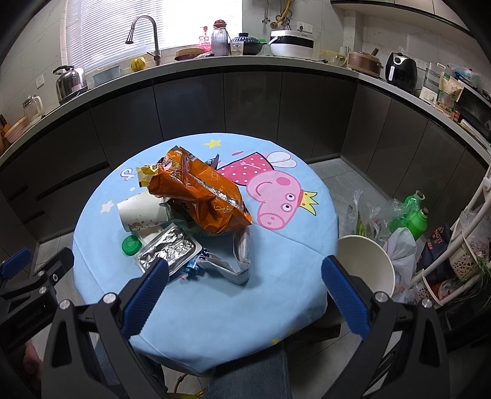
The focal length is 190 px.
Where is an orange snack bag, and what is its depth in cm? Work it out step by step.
Pixel: (212, 200)
Edge pixels: (156, 163), (247, 225)
Span in the image = sqrt((247 - 156)^2 + (225 - 163)^2) = 110 px
Actual span: about 14.1 cm
Depth = focal length * actual span / span in the image = 190 * 14.1 / 110 = 24.4 cm
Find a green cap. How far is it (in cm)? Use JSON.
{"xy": [130, 245], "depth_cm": 26.4}
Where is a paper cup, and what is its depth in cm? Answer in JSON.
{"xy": [142, 211], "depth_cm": 26.7}
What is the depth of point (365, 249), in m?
0.402
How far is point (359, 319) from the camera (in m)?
0.060
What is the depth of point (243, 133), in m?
1.026
